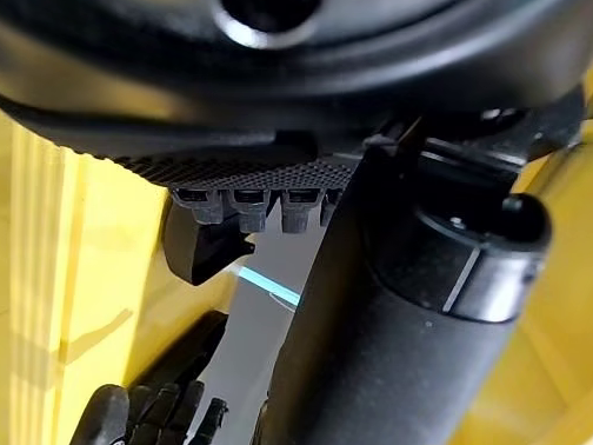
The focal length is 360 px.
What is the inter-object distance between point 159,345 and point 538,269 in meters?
0.53

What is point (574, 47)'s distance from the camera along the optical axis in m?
0.05

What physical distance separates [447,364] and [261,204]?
70 millimetres

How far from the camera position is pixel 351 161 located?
0.241 ft

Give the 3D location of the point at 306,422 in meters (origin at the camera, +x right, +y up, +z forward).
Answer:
(0.002, -0.049, 0.084)

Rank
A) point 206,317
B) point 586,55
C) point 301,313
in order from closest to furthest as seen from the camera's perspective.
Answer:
point 586,55, point 301,313, point 206,317

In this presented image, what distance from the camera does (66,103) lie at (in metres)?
0.06

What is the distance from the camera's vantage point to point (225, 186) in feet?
0.32

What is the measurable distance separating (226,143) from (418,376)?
0.06 meters

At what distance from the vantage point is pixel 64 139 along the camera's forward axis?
74 millimetres

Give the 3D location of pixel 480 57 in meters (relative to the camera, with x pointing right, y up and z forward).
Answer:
(0.025, 0.023, 0.053)

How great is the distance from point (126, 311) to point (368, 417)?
367 mm

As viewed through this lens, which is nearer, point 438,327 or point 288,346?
point 438,327

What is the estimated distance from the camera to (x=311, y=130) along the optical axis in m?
0.06

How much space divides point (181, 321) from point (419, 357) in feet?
1.72

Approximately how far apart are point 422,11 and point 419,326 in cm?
5.1

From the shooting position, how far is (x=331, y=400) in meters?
0.08

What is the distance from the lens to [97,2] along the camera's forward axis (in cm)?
5.2

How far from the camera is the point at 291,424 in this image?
87mm

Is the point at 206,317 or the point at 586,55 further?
the point at 206,317

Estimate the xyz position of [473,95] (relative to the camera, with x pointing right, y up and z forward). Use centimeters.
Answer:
(2.6, 1.8, 5.5)

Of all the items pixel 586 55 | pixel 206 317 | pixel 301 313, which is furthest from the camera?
pixel 206 317

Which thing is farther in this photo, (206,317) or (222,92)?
(206,317)
